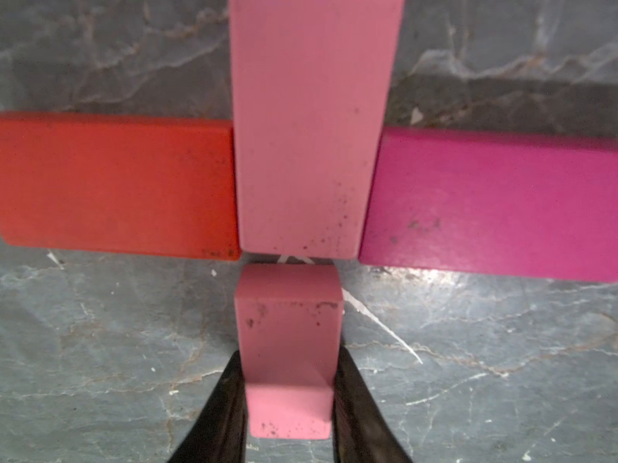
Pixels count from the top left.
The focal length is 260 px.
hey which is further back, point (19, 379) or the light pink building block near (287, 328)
point (19, 379)
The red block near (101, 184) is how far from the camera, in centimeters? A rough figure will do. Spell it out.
five centimetres
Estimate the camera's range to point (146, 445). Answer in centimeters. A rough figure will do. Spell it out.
thirteen centimetres
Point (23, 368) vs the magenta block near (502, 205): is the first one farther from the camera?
yes
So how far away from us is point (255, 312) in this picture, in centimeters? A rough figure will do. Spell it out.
seven centimetres
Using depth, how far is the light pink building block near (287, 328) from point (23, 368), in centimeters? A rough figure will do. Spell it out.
twelve centimetres
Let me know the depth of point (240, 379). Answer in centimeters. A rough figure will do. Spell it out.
eight centimetres
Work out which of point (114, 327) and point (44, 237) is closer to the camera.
point (44, 237)
